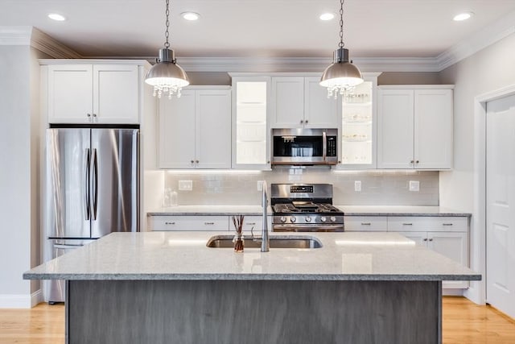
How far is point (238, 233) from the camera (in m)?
2.068
